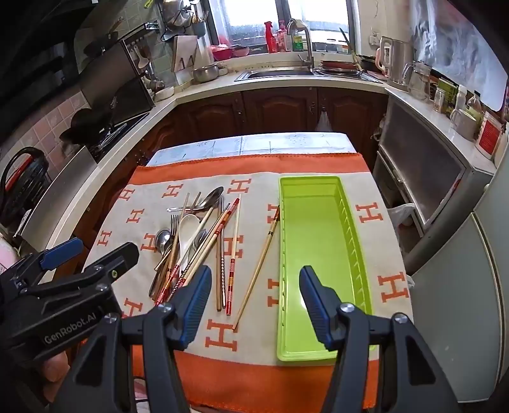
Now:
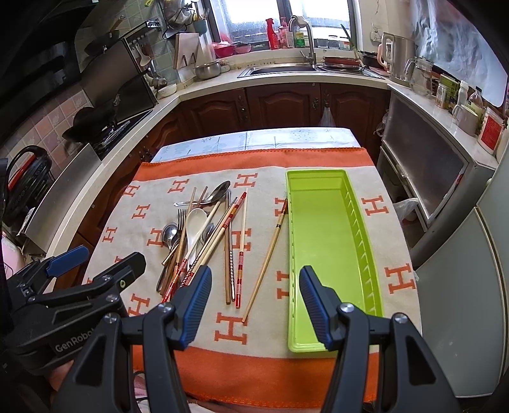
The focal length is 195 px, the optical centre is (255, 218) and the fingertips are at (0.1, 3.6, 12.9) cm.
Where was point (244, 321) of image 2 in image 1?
[235, 328]
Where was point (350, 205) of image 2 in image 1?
[343, 213]
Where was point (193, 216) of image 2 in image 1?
[186, 222]
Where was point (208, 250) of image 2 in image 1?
[200, 256]
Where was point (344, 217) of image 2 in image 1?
[338, 224]
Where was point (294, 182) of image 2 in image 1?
[287, 189]
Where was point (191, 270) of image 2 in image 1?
[183, 276]
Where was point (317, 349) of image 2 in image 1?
[307, 358]
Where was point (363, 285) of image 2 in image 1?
[355, 294]
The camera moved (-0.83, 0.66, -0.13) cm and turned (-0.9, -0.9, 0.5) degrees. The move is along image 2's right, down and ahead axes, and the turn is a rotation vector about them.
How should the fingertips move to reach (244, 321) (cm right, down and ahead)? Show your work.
Match in image 1: (235, 328)
Lens distortion: too large to triangulate
Depth by eye ≈ 24.3 cm
Right of the camera ≈ -1.5 cm
Down from the camera ≈ 14.1 cm
Offset = (right, down, depth) - fingertips = (-1.5, 14.1, 24.3) - (0.1, 3.6, 12.9) = (-1.6, 10.5, 11.4) cm
Between the fingers? no
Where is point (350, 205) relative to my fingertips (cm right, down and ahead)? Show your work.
Match in image 1: (343, 213)
Lens distortion: small
Corrected for the turn = (343, 213) rotated by (0.9, 0.9, -0.5) degrees = (347, 209)
Disparity in y = 209 - 205 = 4 px, too small to triangulate
Depth by eye ≈ 31.2 cm
Right of the camera ≈ 16.6 cm
Down from the camera ≈ -2.3 cm
Offset = (right, down, depth) - fingertips = (16.6, -2.3, 31.2) - (0.1, 3.6, 12.9) = (16.5, -5.9, 18.3) cm
Between the fingers? no
